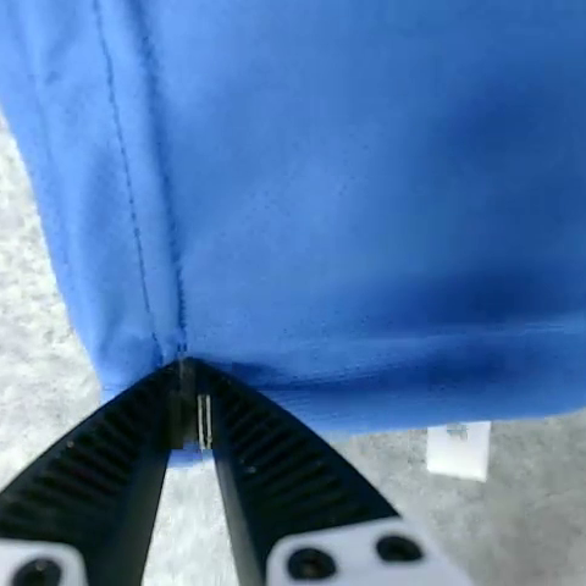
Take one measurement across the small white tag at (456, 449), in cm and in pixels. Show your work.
Real size ≈ 1.6 cm
Edge pixels: (426, 448), (488, 452)
Size in the image = √((488 − 426)² + (452 − 448)²) = 62 px
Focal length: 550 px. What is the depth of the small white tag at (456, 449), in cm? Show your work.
Distance from the camera = focal length × real size / size in the image = 550 × 1.6 / 62 = 14.2 cm
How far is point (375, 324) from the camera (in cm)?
11.7
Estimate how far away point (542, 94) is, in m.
0.096
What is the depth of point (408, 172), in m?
0.100
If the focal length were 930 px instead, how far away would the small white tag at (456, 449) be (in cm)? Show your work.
Distance from the camera = focal length × real size / size in the image = 930 × 1.6 / 62 = 24.0 cm
